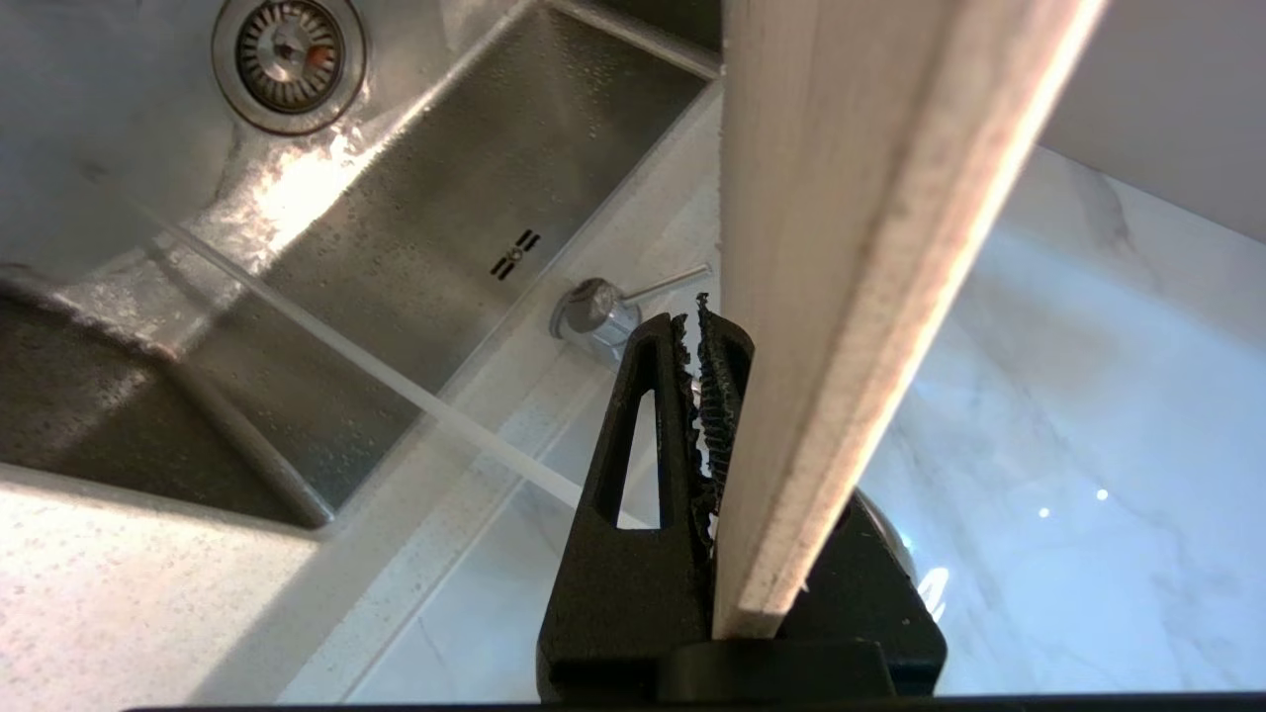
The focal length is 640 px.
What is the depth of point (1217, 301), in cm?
54.2
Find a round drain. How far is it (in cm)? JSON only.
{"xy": [288, 43], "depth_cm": 45.4}
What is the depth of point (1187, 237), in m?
0.568
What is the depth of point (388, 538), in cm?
50.0
